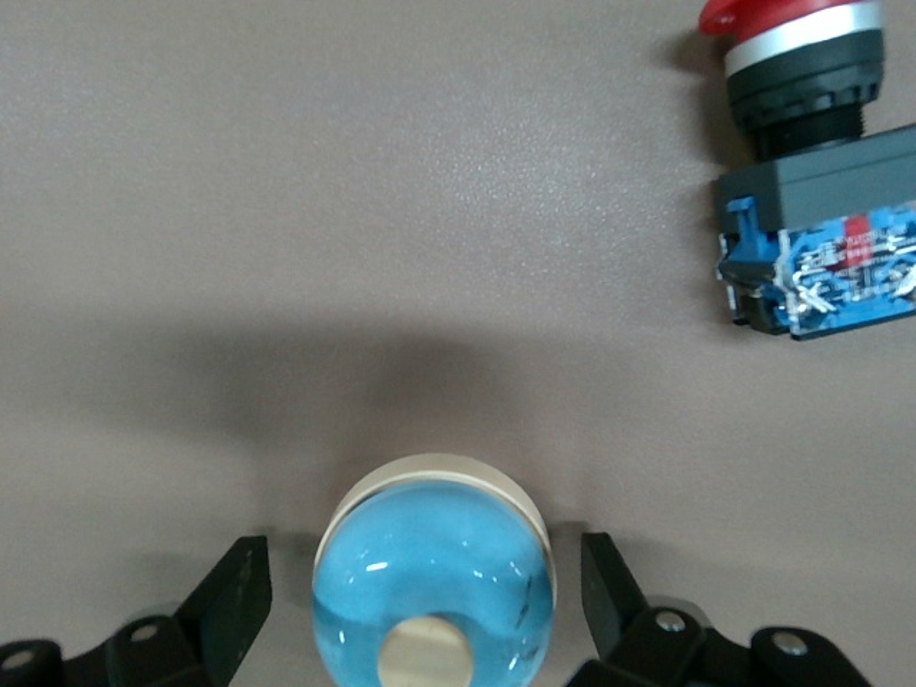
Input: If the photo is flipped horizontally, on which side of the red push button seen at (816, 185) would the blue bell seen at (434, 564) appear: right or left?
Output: right
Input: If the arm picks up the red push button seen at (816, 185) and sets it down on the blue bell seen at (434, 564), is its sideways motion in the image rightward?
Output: no
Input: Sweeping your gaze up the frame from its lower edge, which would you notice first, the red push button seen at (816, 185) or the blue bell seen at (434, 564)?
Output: the blue bell
